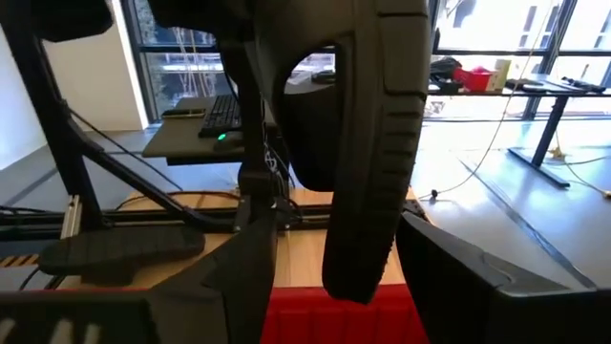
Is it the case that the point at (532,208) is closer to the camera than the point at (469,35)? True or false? true
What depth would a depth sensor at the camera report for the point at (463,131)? Depth: 3.63 metres.
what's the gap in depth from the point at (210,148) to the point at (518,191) 1.63 metres behind.
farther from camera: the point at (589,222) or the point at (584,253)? The point at (589,222) is further.
